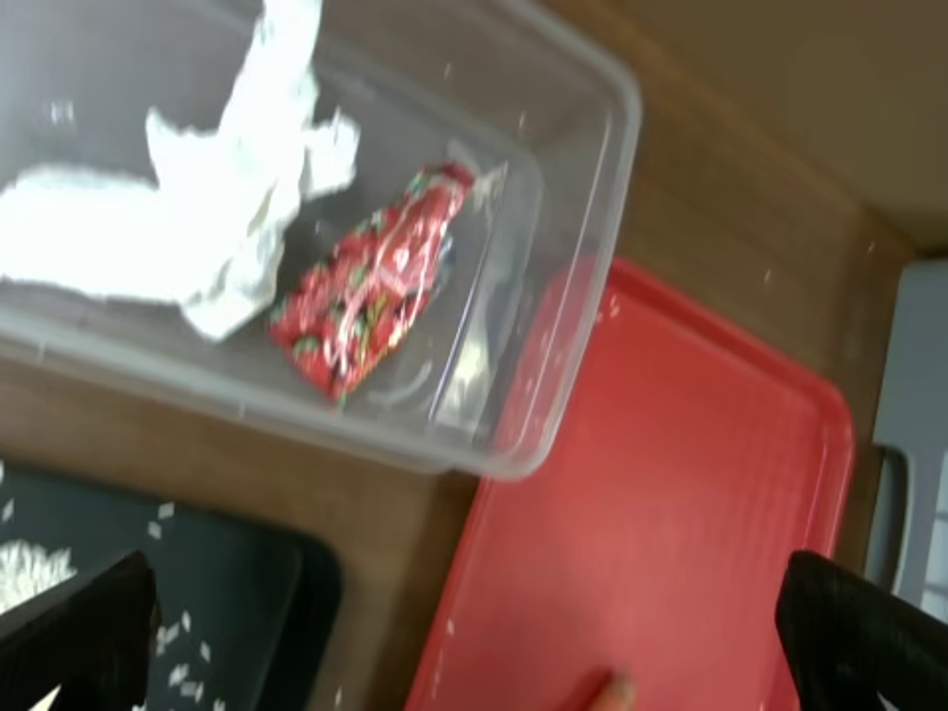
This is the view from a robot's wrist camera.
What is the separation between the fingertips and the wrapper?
Around 23.4 centimetres.
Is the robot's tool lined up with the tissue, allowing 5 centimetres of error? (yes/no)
No.
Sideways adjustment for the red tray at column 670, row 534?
12.8 centimetres right.
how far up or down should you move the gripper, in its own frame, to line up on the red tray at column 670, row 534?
21.4 centimetres down.
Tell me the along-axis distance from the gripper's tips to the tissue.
Around 18.1 centimetres.
